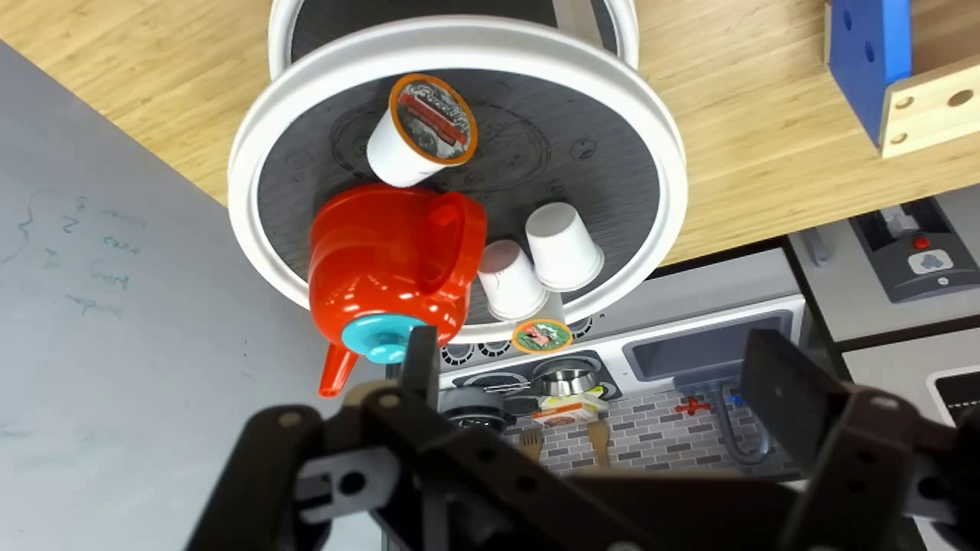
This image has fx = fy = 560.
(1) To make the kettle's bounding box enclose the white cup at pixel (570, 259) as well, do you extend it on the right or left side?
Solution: Right
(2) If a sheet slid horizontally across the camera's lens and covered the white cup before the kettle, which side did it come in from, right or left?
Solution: Right
